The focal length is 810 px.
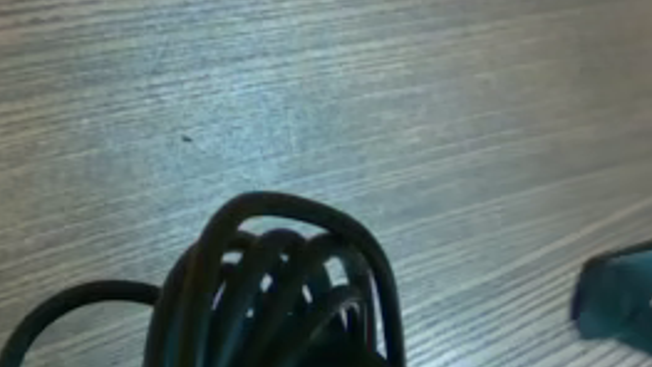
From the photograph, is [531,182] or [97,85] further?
[531,182]

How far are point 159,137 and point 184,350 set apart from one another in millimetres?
143

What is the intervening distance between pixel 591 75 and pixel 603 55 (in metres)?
0.01

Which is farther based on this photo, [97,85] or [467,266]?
[467,266]

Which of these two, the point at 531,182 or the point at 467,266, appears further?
the point at 531,182

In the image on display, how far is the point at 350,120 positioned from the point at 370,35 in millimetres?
29

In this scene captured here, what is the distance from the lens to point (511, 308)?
344 mm

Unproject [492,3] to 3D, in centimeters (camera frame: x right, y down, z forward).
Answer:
(6.0, -6.6, 32.6)

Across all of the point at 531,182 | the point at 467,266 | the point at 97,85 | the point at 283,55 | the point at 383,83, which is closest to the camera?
the point at 97,85

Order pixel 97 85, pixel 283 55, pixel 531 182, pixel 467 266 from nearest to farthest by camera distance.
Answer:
pixel 97 85
pixel 283 55
pixel 467 266
pixel 531 182

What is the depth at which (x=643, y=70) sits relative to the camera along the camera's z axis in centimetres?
40.0

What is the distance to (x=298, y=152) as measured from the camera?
0.865 ft

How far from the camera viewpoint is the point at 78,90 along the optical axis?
0.21 m

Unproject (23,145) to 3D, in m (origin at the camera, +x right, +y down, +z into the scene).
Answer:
(-0.078, -0.010, 0.201)

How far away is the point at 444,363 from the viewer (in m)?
0.32

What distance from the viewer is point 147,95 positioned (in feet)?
0.74

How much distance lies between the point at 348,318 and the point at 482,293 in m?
0.21

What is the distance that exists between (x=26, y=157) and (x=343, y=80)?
0.11 meters

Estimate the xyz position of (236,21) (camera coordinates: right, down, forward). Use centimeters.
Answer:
(-2.7, -4.8, 24.5)

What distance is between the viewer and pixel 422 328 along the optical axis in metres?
0.31

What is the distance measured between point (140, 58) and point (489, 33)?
152 mm

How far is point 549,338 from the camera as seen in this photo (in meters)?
0.36

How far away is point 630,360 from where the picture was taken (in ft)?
1.35
